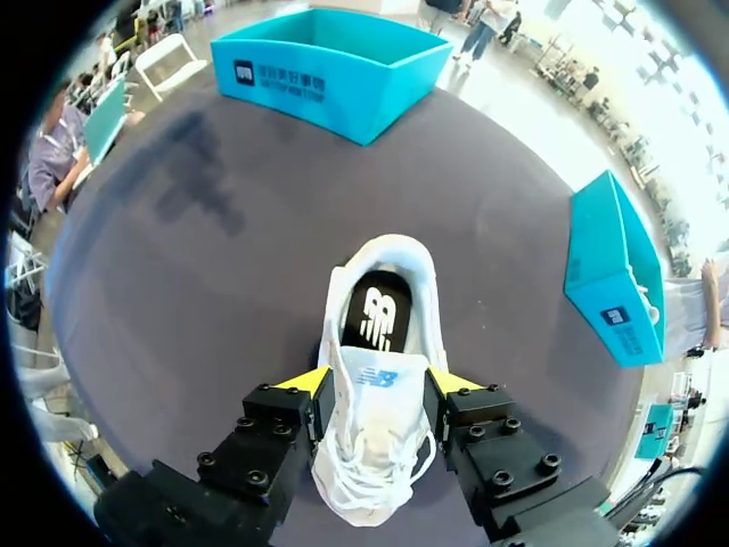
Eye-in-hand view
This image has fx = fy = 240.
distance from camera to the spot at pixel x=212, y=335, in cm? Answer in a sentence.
The estimated depth of the spot at pixel x=212, y=335 from the camera is 21.1 cm.
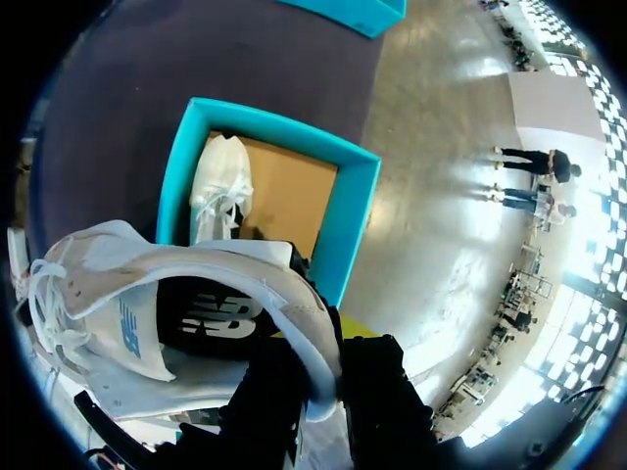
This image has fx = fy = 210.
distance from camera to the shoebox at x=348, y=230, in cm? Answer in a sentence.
The estimated depth of the shoebox at x=348, y=230 from the camera is 35.3 cm.
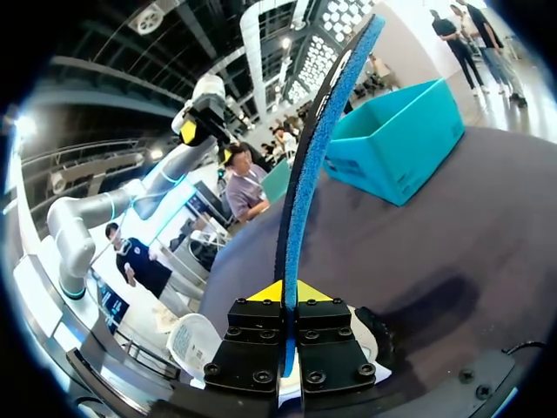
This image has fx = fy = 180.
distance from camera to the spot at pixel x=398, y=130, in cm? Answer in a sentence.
The estimated depth of the spot at pixel x=398, y=130 from the camera is 23.2 cm.
